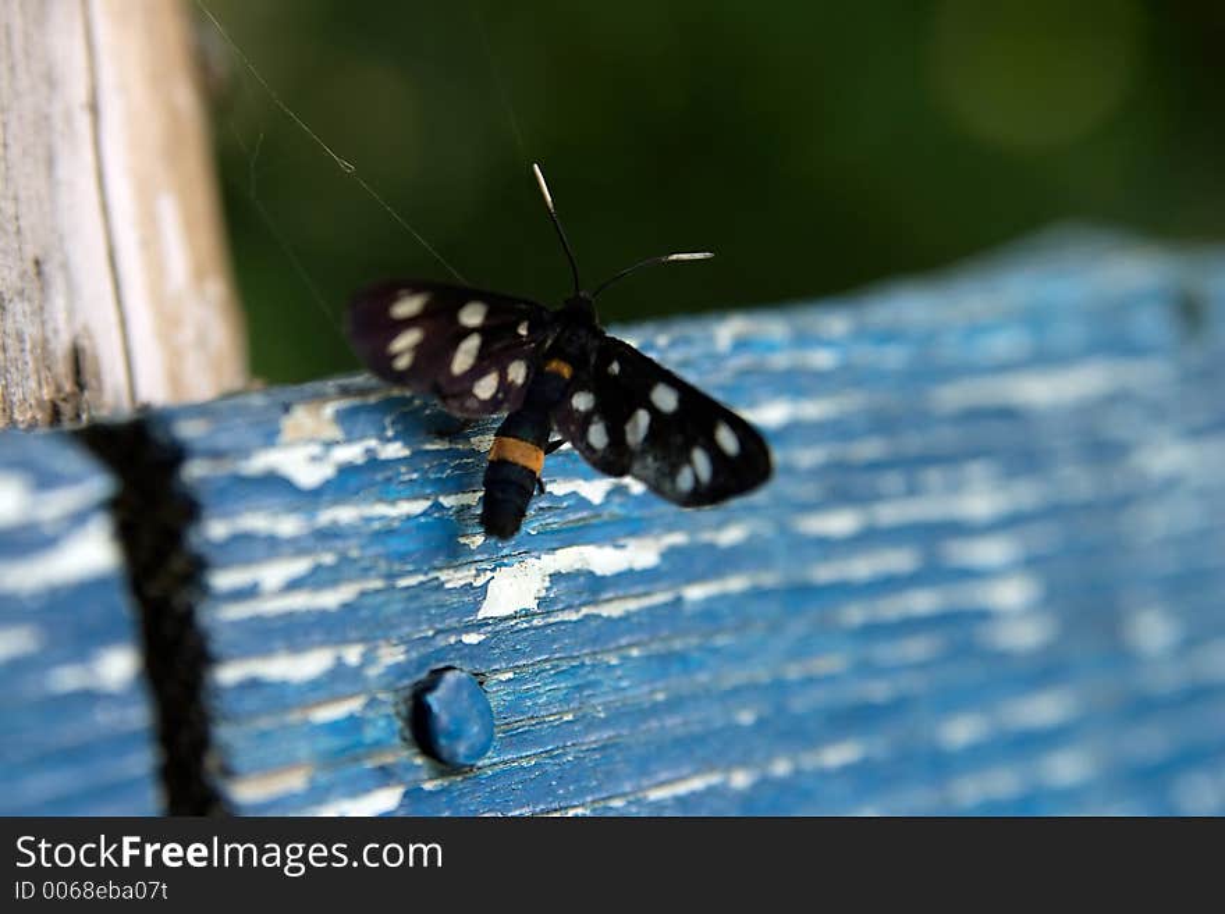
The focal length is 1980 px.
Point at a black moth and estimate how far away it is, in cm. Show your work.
Pixel: (554, 391)
Endpoints: (350, 308), (767, 475)
Size in pixels = √((767 - 350)² + (475 - 308)²) = 449 px
Physical size ≈ 3.3 cm
Distance = focal length · physical size / size in pixels = 1980 · 3.3 / 449 = 14.6 cm
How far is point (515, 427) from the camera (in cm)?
13.8
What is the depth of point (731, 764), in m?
0.153
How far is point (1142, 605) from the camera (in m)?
0.192
